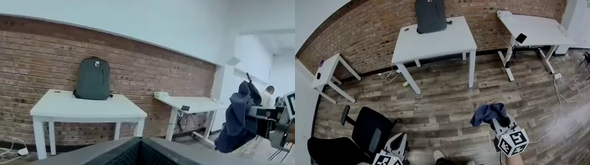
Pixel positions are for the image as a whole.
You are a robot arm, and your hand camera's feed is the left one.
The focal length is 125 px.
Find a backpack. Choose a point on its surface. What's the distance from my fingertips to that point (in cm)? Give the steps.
Where the fingertips would meet: pixel (145, 134), depth ~ 11.0 cm
Backpack: pixel (92, 79), depth ~ 105.8 cm
Ahead = object depth - fingertip depth = 105.8 - 11.0 = 94.8 cm
Right of the fingertips ~ -39.7 cm
Down from the fingertips ~ -3.2 cm
Total distance = sqrt(ahead**2 + right**2 + down**2) = sqrt(94.8**2 + (-39.7)**2 + (-3.2)**2) = 102.8 cm
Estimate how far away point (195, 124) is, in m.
2.156
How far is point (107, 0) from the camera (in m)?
1.121
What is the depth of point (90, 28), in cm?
114.6
